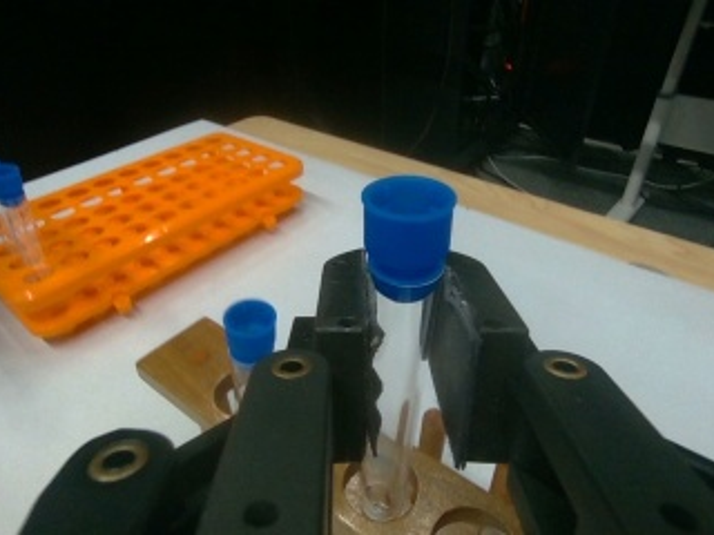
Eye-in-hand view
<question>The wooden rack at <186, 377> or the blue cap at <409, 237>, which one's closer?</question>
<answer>blue cap</answer>
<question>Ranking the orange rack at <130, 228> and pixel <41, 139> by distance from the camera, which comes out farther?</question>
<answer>pixel <41, 139></answer>
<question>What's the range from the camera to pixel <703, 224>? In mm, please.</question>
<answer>1569</answer>
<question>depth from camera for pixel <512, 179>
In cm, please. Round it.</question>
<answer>186</answer>
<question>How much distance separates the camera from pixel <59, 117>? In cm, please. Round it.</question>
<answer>108</answer>
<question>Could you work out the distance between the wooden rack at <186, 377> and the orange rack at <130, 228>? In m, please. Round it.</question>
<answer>0.20</answer>
